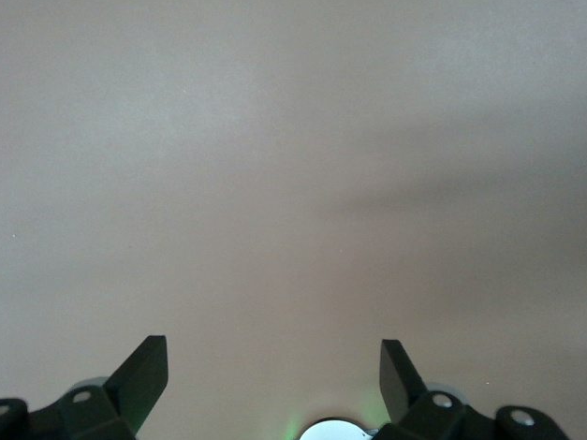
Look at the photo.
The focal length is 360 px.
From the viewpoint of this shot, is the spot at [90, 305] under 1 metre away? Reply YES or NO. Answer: YES
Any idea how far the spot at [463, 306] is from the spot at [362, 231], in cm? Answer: approximately 22.9 centimetres
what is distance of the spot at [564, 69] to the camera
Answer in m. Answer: approximately 0.521 metres
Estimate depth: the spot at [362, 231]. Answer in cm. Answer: approximately 59.4 centimetres
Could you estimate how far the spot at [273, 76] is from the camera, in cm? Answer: approximately 53.4 centimetres
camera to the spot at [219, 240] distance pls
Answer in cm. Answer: approximately 60.5 centimetres
